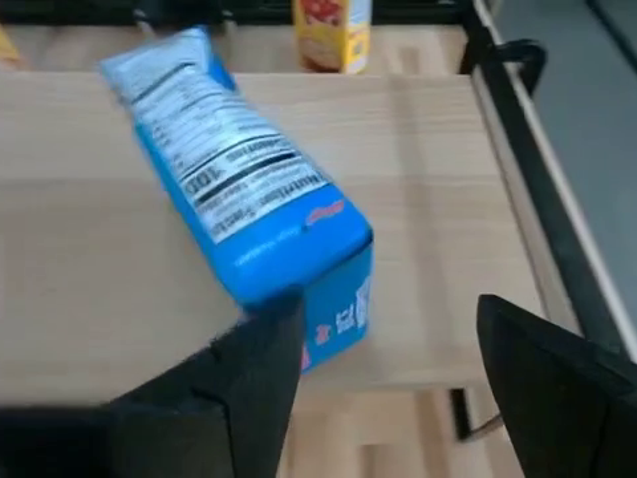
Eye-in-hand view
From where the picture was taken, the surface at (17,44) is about 55.4 cm away.
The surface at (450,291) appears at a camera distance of 18.7 cm.
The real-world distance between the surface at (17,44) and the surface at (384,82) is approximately 51.9 cm.
